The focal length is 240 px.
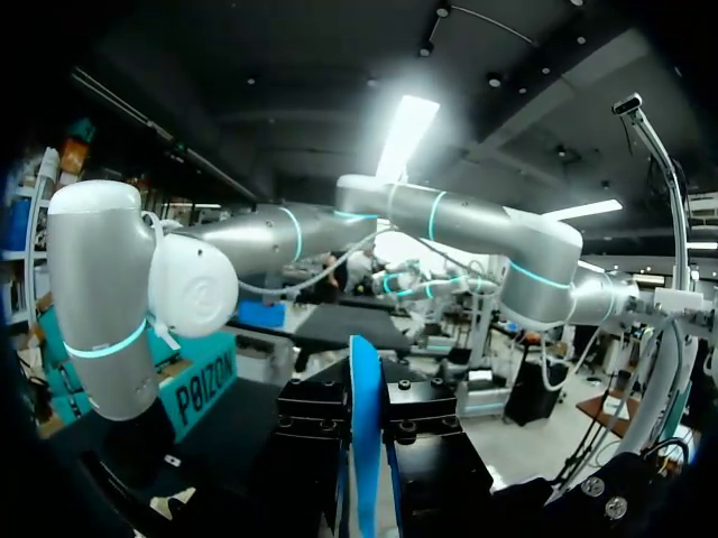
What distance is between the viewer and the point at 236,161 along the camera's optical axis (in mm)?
3724

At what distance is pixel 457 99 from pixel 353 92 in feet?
4.02

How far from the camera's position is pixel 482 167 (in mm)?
3485

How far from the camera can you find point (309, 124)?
10.727ft

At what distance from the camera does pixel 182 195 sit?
3.43 metres

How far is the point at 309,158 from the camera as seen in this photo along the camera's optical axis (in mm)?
4554

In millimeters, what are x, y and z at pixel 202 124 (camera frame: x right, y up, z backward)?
(-2460, 2267, -2367)

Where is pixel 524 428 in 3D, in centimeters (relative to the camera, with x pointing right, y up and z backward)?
(140.8, -136.3, -142.6)

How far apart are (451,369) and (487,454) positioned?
1.05 metres

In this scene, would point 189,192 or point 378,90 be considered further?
point 189,192

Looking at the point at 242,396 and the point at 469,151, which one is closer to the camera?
the point at 242,396

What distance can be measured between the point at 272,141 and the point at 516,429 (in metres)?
5.64

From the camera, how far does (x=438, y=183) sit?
4.02 m

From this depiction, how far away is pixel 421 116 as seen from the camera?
1526 millimetres

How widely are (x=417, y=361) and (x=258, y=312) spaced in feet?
7.82

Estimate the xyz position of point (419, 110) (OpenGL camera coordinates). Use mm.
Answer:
(402, 1267, -1462)

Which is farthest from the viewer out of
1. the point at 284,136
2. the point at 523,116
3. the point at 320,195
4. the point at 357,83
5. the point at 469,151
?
the point at 320,195

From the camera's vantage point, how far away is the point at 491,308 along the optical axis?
75.33 inches

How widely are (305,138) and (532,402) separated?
5.00 meters

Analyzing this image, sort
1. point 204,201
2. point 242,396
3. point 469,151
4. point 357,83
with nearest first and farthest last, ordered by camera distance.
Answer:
point 242,396 → point 357,83 → point 469,151 → point 204,201

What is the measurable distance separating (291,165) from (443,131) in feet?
12.12

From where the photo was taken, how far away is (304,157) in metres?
4.51

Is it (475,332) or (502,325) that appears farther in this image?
(502,325)
